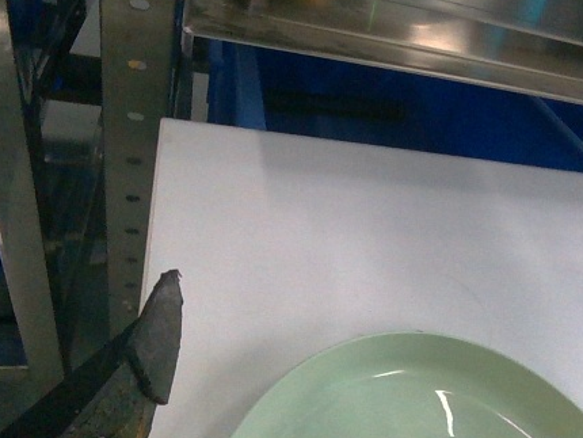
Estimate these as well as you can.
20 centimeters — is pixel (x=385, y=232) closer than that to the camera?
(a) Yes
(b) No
b
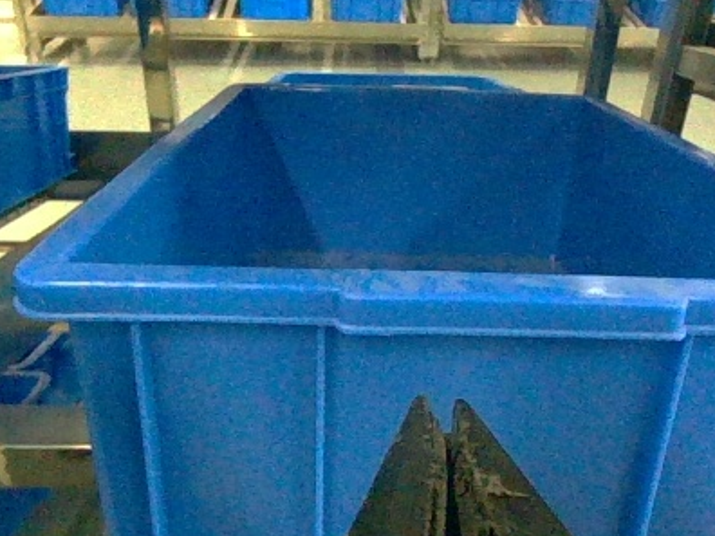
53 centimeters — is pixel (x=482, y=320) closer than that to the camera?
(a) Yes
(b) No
a
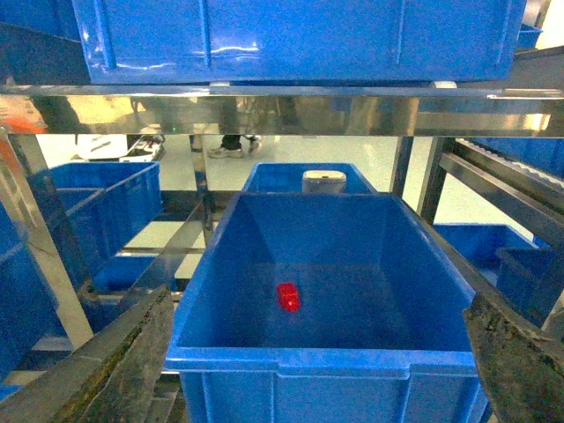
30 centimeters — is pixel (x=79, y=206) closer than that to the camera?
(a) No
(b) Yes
a
